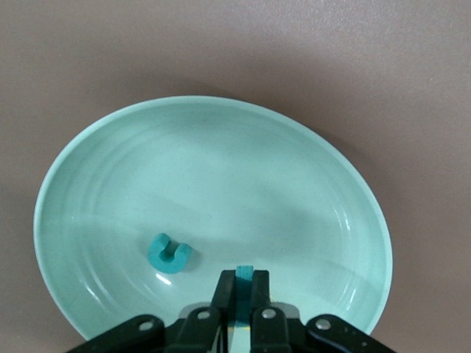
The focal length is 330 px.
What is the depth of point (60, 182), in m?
0.17
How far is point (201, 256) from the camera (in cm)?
20.3
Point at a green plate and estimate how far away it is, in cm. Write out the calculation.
Location: (225, 176)
Edge pixels: (35, 219), (381, 212)
Size in the image = √((381 − 35)² + (219 − 212)²) = 346 px
Physical size ≈ 18.1 cm
Depth = focal length × physical size ÷ size in the image = 330 × 18.1 ÷ 346 = 17.3 cm
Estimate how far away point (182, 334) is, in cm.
10.5
